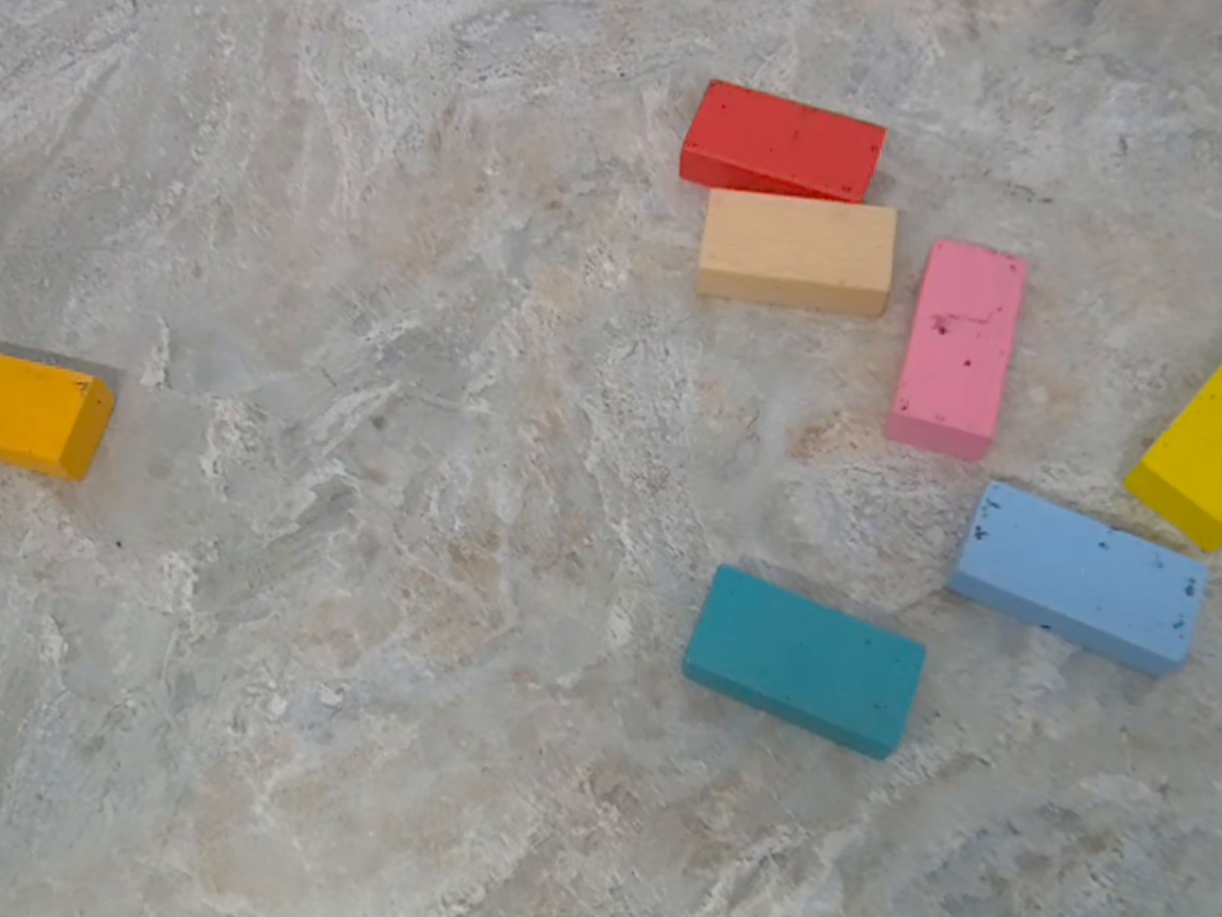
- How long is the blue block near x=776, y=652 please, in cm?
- ~6.0 centimetres
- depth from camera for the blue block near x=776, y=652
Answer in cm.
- ~29.4 centimetres
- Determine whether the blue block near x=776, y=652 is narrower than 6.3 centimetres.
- yes
